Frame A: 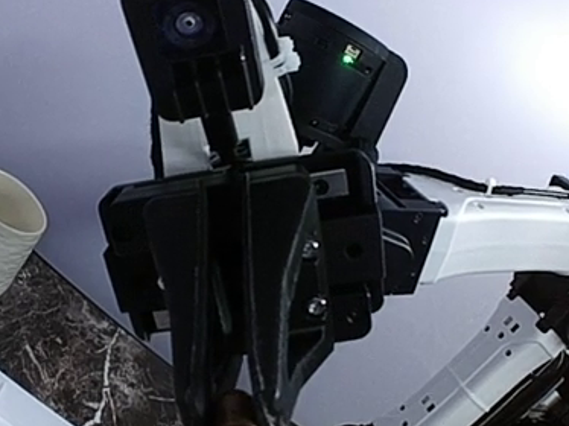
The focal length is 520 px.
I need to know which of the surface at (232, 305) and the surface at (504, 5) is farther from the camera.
Of the surface at (232, 305) and the surface at (504, 5), the camera is farther from the surface at (504, 5).
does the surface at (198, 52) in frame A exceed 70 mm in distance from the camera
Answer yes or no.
Yes
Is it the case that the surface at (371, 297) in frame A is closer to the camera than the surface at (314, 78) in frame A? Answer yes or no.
Yes
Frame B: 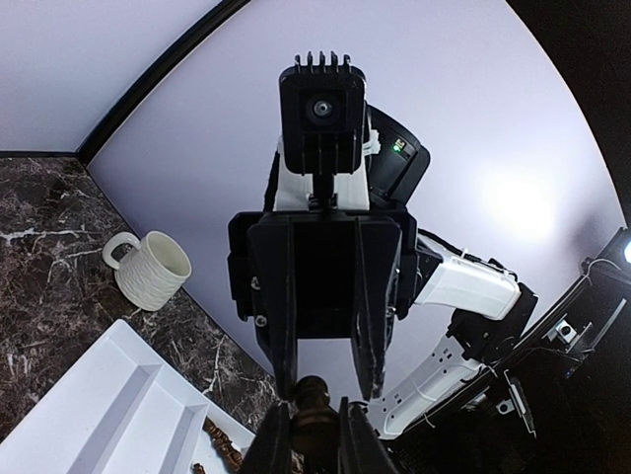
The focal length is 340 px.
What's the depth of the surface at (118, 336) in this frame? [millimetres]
Looking through the camera, the surface at (118, 336) is about 367 mm away.
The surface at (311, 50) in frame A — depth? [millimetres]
The camera sees the surface at (311, 50) in frame A at a depth of 235 mm.
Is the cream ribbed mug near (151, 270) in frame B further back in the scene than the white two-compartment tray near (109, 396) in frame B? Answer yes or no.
Yes
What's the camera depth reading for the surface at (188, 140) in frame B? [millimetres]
The depth at the surface at (188, 140) in frame B is 638 mm.
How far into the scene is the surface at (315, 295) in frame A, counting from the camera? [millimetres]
Along the camera's viewing axis, the surface at (315, 295) in frame A is 172 mm out.
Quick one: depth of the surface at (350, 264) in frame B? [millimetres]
The distance from the camera to the surface at (350, 264) in frame B is 168 mm.
